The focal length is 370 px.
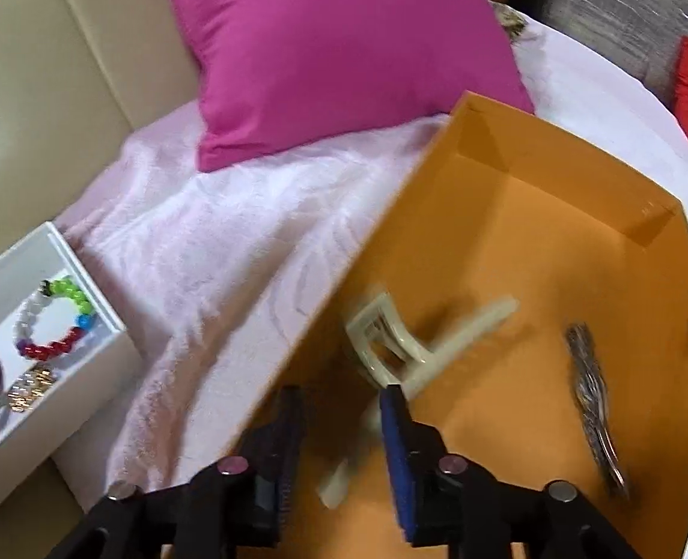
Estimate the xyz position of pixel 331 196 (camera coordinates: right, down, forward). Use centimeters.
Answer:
(-0.8, -5.8, 25.5)

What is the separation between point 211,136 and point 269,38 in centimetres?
9.3

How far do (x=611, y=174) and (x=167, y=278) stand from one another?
0.337m

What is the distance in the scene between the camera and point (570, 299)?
212 mm

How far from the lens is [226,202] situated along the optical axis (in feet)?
0.822

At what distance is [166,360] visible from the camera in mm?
178

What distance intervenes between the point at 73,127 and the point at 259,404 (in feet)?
0.897

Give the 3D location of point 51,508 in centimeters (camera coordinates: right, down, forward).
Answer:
(-16.6, 12.6, 12.7)

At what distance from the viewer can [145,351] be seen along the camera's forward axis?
0.606ft

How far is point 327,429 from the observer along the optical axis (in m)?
0.164

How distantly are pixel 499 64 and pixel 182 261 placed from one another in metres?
0.384

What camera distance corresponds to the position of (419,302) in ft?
0.672

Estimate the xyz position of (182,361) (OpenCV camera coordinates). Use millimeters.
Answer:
(-85, 43, 179)

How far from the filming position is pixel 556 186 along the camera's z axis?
0.269m

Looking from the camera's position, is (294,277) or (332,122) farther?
(332,122)

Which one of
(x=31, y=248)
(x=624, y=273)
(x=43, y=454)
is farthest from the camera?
(x=624, y=273)

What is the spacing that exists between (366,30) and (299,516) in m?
0.316

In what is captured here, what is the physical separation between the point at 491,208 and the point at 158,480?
0.915 feet

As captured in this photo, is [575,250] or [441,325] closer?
[441,325]

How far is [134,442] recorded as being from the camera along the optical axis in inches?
6.04

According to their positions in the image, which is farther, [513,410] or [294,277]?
[294,277]

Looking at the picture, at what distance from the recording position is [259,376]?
0.183 meters

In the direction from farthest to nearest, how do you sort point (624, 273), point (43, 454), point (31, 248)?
point (624, 273)
point (31, 248)
point (43, 454)
